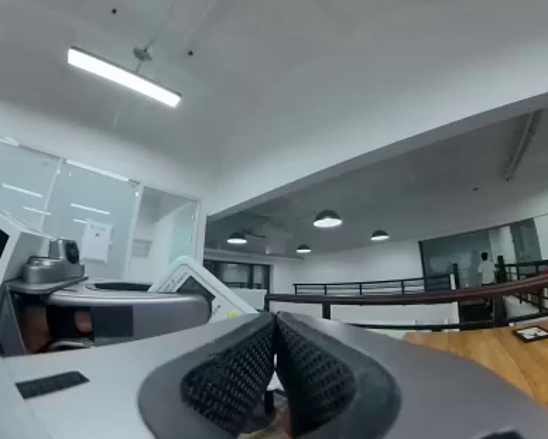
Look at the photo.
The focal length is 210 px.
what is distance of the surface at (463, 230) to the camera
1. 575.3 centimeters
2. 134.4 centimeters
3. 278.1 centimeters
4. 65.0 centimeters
1. 575.3 centimeters
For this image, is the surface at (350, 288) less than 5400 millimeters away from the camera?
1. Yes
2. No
2. No
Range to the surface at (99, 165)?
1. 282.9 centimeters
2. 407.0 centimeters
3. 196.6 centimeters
1. 282.9 centimeters
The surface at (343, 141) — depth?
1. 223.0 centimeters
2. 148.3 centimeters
1. 223.0 centimeters
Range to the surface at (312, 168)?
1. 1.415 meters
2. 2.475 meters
2. 2.475 meters
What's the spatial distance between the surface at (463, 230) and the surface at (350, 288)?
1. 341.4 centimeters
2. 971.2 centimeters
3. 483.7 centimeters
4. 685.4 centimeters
3. 483.7 centimeters
